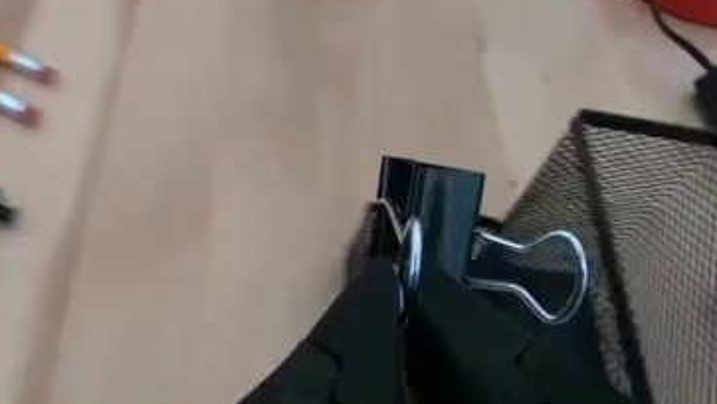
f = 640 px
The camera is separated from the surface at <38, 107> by 27 centimeters.
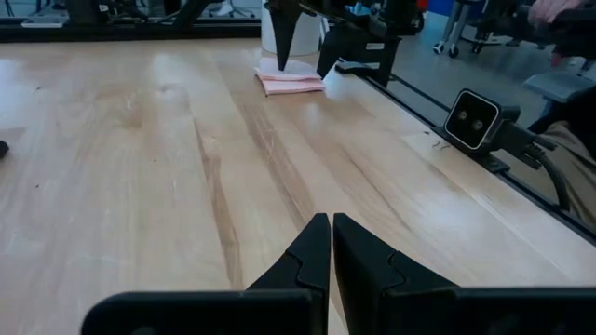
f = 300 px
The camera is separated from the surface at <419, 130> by 31 centimeters.
